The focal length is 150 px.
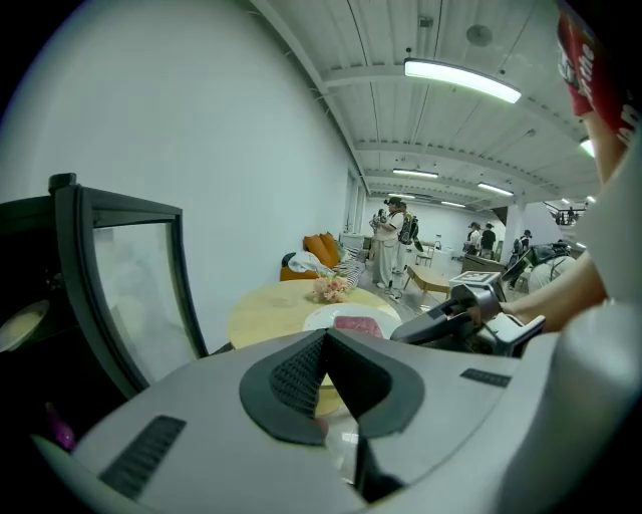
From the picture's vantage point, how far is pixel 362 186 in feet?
15.259

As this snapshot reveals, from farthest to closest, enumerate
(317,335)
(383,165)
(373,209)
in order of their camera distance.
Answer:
(373,209) → (383,165) → (317,335)

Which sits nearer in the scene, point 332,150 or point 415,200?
point 332,150

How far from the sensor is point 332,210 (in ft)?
9.103

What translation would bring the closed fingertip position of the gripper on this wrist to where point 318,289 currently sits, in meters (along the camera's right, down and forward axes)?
(-0.037, 0.082, 0.479)

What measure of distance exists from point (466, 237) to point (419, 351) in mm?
5894

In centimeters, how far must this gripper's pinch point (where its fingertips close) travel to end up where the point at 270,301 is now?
49.9

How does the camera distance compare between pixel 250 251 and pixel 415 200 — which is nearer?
pixel 250 251

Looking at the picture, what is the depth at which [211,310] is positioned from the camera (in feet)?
2.701

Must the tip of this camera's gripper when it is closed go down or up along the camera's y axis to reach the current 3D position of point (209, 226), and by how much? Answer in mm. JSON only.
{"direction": "up", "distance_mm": 224}

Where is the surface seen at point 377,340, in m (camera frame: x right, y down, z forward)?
(0.032, 0.053, 0.084)

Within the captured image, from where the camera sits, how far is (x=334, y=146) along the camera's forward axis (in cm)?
240.2

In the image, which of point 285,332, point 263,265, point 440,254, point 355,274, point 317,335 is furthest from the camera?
point 440,254

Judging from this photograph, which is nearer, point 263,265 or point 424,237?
point 263,265

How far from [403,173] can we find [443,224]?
2135 mm

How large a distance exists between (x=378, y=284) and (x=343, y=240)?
135.7 cm

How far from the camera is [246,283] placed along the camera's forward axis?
3.644ft

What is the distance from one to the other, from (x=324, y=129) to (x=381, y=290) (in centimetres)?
276.8

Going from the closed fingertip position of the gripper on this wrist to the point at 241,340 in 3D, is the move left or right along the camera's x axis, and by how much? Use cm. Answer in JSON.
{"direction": "left", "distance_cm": 22.5}

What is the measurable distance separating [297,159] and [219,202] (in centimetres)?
104.8

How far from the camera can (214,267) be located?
82.8cm

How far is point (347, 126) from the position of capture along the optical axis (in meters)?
2.515

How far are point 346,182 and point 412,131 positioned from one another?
1.818 metres

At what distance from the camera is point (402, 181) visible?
13.814 ft

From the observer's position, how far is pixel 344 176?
3.193 meters

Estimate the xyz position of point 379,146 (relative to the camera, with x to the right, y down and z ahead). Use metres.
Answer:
(1.208, -2.465, 2.884)

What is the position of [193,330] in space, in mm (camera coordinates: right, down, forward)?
(-464, 264, 397)
